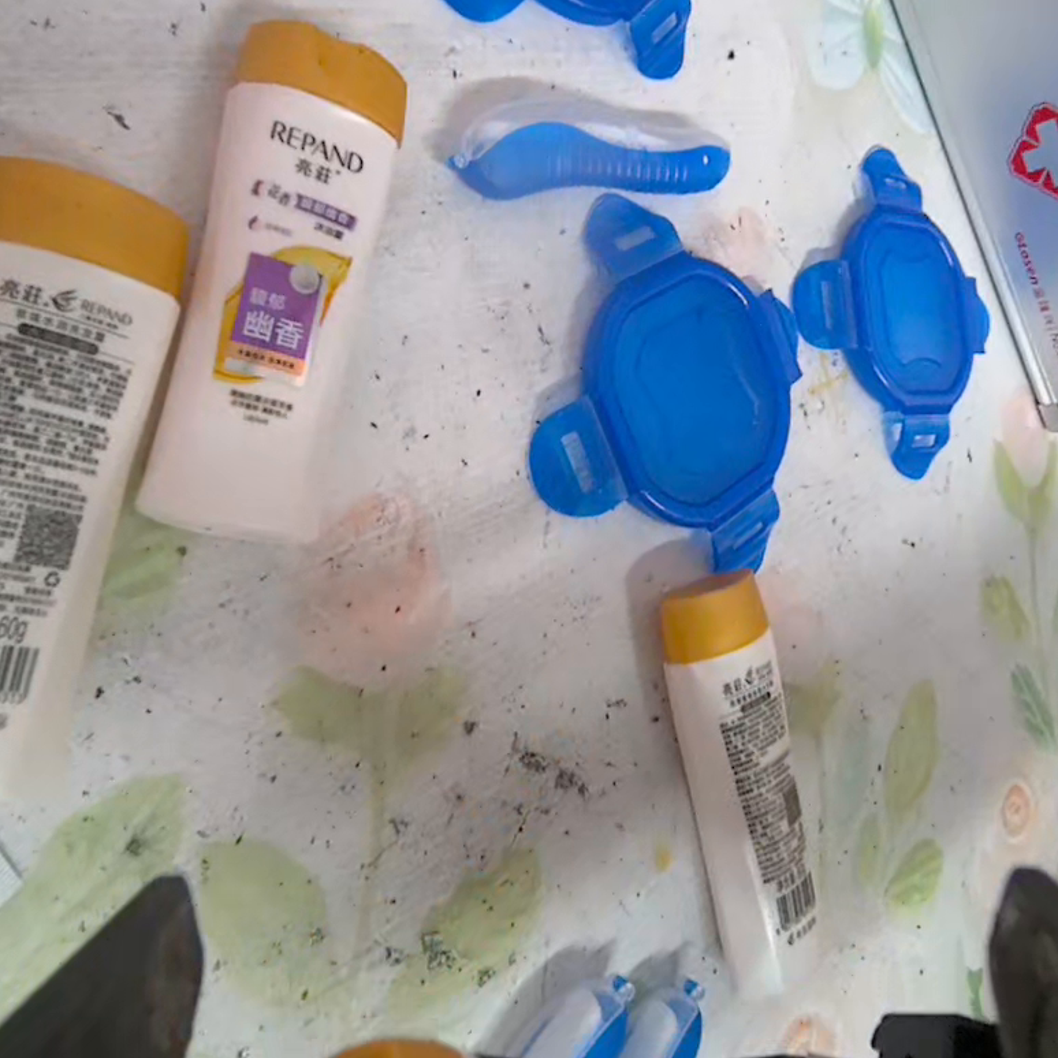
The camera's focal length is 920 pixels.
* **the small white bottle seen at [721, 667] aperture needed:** 3.4 cm
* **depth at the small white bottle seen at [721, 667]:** 28.8 cm
